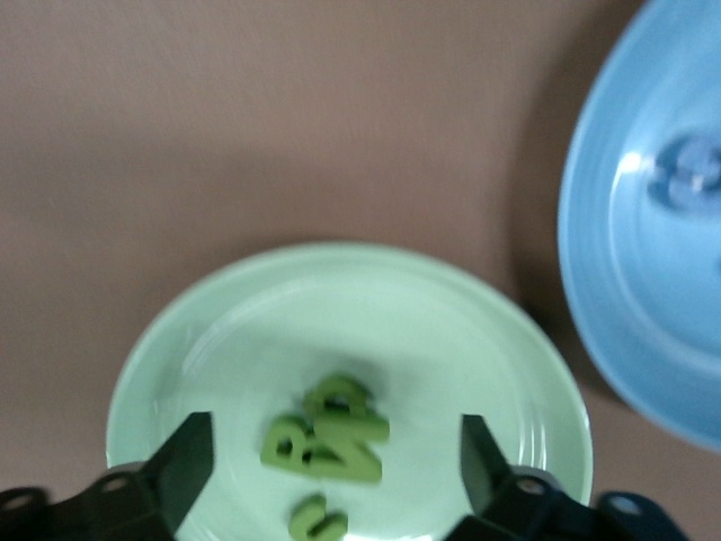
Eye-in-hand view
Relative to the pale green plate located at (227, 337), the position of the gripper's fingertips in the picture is lower.
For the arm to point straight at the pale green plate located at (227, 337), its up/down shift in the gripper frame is 34 mm up.
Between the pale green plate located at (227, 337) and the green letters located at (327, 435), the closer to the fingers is the green letters.
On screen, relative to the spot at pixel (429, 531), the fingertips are higher.
